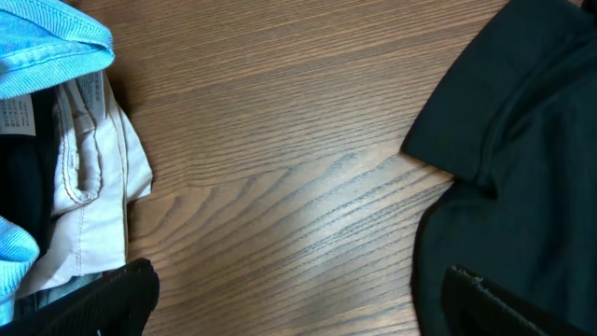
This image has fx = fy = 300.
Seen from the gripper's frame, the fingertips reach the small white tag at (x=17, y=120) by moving 163 millimetres to the left, 21 millimetres up and 97 millimetres forward.
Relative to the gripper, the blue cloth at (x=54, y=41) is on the left.
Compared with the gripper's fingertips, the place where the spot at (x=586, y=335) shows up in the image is lower.
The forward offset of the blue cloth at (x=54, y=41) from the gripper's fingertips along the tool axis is 121 millimetres.
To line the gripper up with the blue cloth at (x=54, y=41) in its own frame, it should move 144 millimetres to the left and 62 millimetres up.
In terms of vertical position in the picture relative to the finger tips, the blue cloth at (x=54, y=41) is further up.
